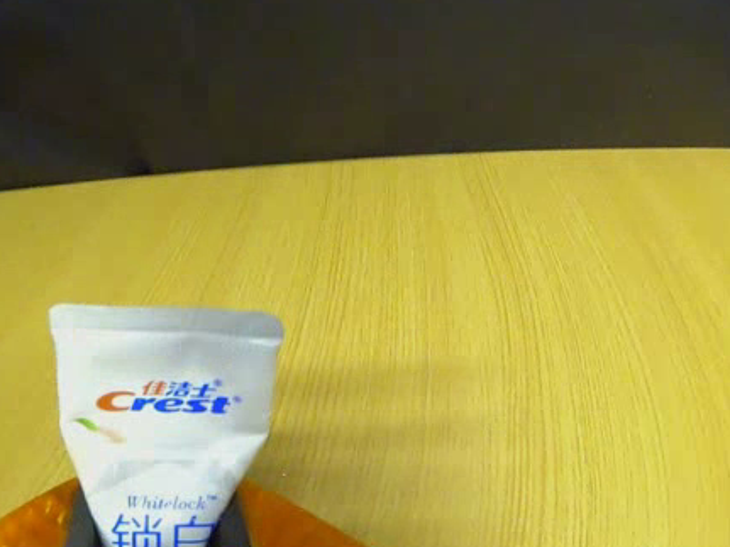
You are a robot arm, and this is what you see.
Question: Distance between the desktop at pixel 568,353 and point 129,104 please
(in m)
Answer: around 0.456 meters

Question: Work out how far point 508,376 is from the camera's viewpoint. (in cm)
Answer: around 30.2 centimeters

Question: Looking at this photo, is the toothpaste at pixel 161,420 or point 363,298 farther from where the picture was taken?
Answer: point 363,298

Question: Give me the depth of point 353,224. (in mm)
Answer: around 444 millimeters

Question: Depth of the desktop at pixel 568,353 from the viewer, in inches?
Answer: around 12.2 inches

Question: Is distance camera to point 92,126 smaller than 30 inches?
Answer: yep

